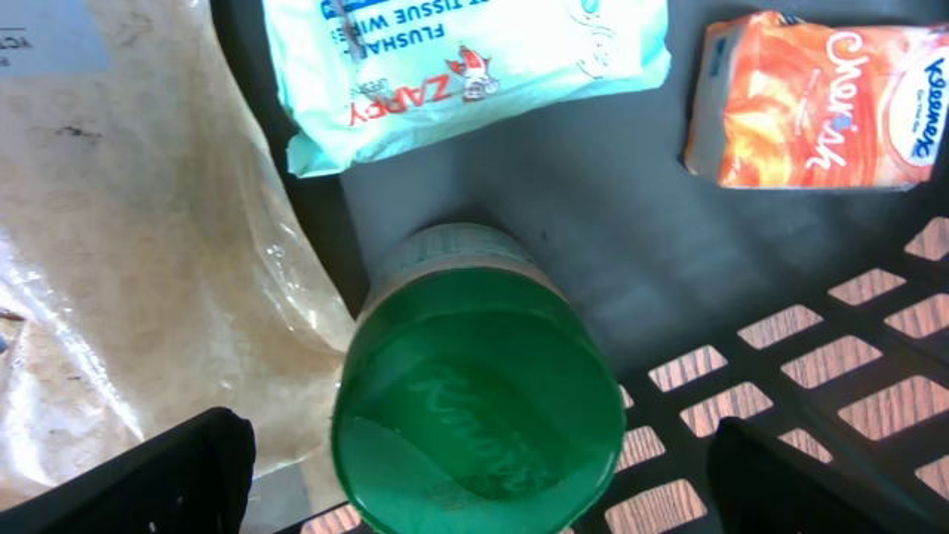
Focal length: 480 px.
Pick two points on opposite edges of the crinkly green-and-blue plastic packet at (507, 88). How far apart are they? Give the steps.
Actual size: about 11.9 cm
Edges: (279, 88), (651, 88)
Apparent size = 651 - 279 = 372 px
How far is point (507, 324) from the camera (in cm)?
9.9
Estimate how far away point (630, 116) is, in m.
0.171
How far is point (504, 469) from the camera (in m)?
0.106
